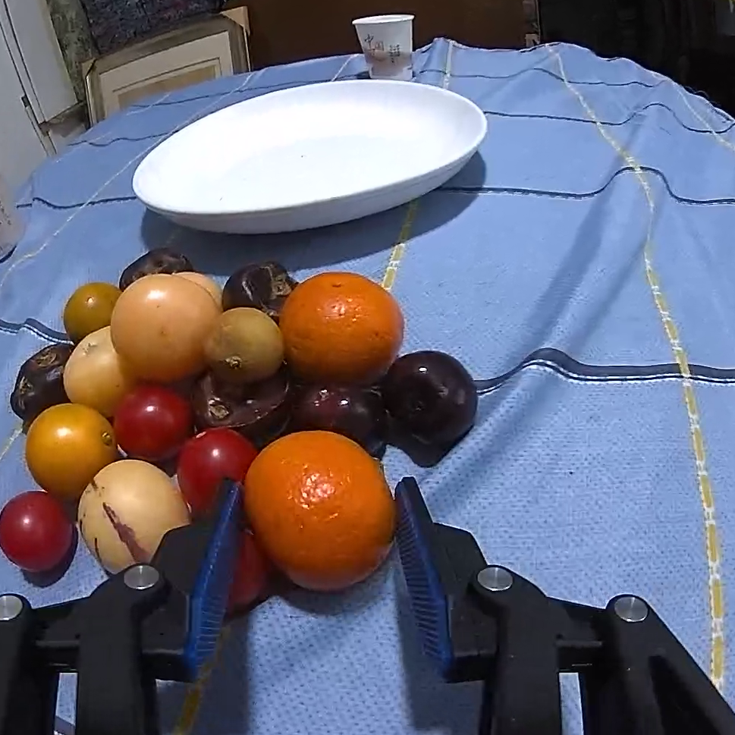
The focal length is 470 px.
Moving at the same steady speed straight from the camera, which could the gripper reach first, the orange at (315, 497) or the paper cup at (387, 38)?
Options: the orange | the paper cup
Answer: the orange
Sorting the paper cup and the small red tomato at (33, 524) by pixel x in ascending order, which comes first, the small red tomato at (33, 524) or the paper cup?
Options: the paper cup | the small red tomato
Answer: the small red tomato
To slide the small red tomato at (33, 524) toward the orange at (315, 497), which way do I push it, right or left, from the camera's view?
Options: left | right
Answer: right
If this were one lens of a stereo pair, which would show the larger disparity between left and right images: the small red tomato at (33, 524) or the paper cup?
Options: the small red tomato | the paper cup
Answer: the small red tomato
